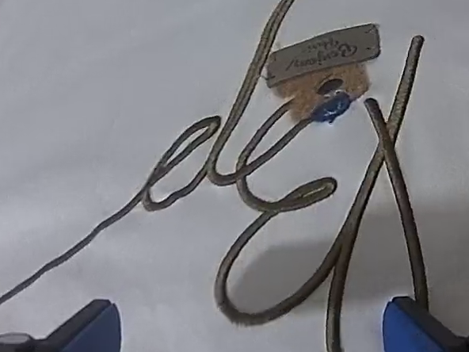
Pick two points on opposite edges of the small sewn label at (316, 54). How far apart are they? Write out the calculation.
Actual size: about 4.8 cm
Edge pixels: (264, 69), (378, 38)
Size in pixels = sqrt((378 - 264)^2 + (69 - 38)^2) = 118 px
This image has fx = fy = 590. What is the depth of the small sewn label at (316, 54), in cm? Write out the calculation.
Depth = focal length * actual size / size in pixels = 590 * 4.8 / 118 = 24.0 cm
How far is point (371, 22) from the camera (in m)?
0.224
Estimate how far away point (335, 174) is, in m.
0.192
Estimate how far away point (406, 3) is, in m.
0.221
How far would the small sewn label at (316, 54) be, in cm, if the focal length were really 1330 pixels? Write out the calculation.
Depth = focal length * actual size / size in pixels = 1330 * 4.8 / 118 = 54.1 cm
